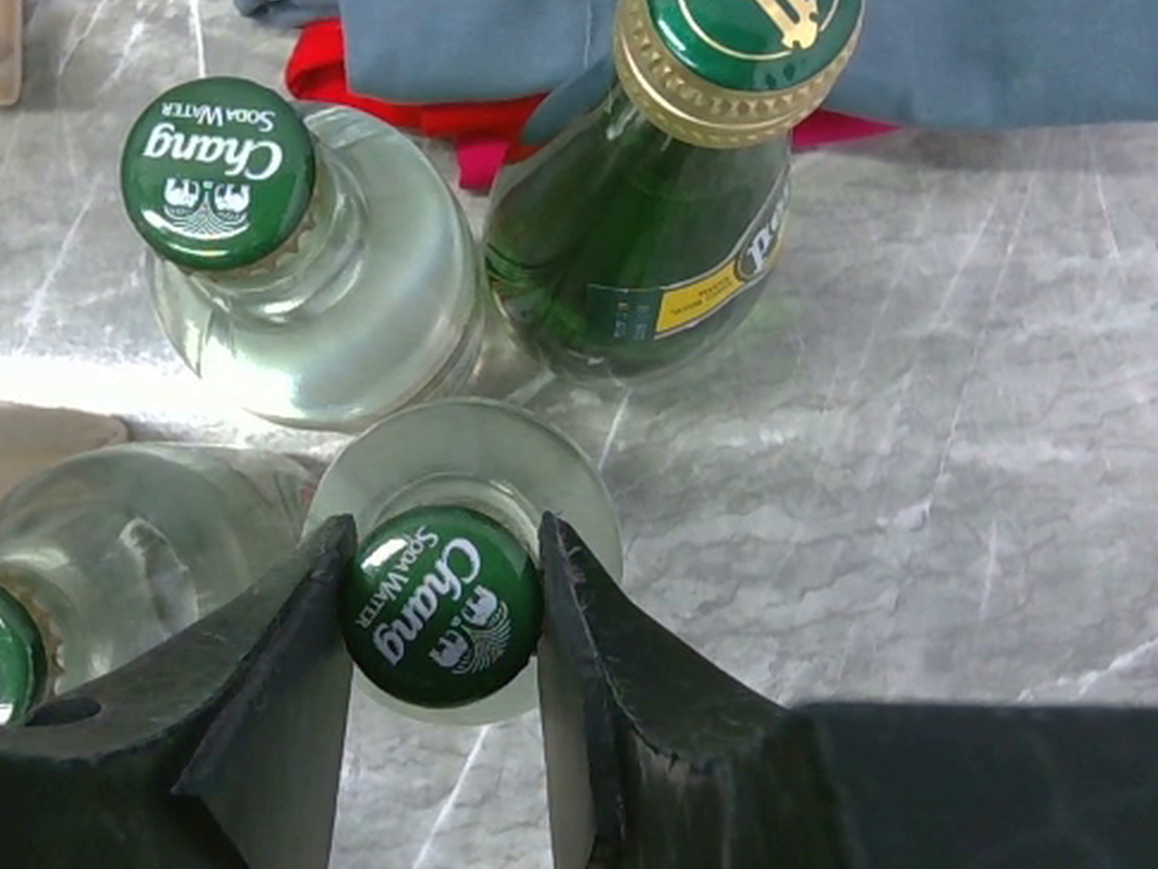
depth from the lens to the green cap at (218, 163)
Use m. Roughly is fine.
about 0.12 meters
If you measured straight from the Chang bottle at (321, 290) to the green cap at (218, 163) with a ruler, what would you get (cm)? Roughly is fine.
about 3 centimeters
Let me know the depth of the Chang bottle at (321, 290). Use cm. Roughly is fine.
about 15 centimeters
